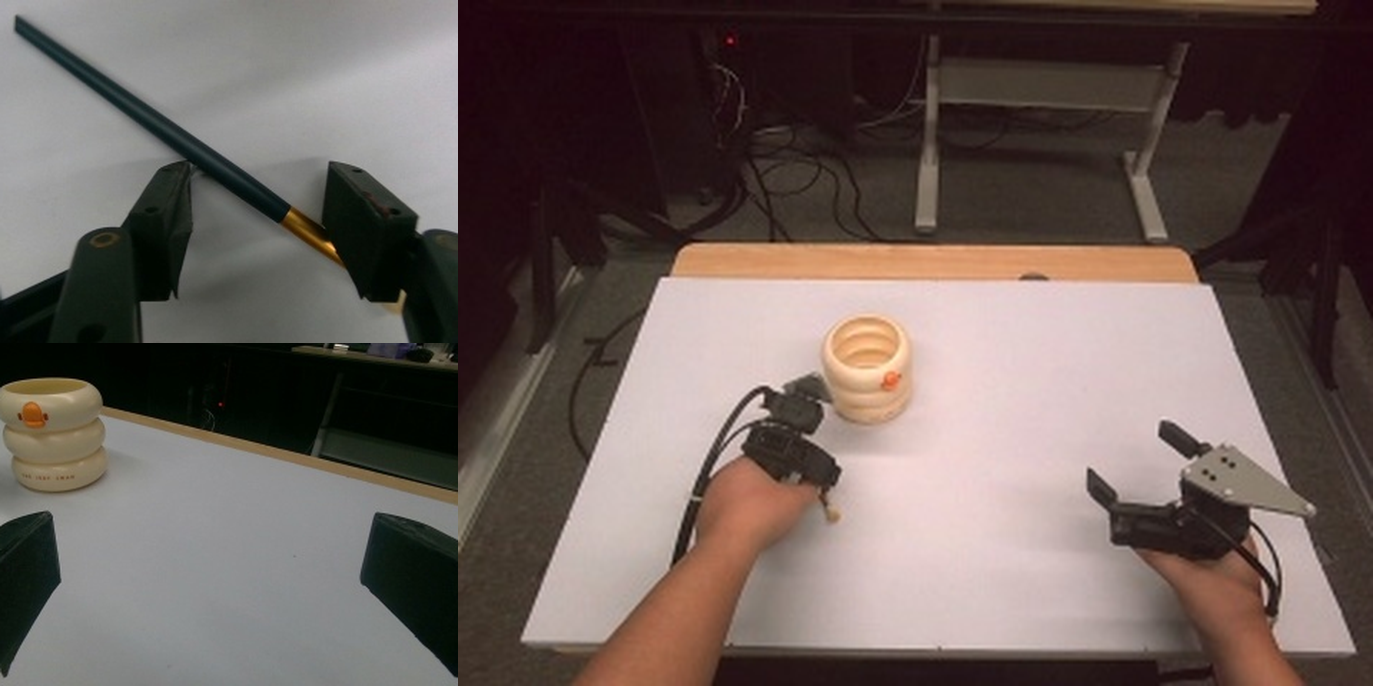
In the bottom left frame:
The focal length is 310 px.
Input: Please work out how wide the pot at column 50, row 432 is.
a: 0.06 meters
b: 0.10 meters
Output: b
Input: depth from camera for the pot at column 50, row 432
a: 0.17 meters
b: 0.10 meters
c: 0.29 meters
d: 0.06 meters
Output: c
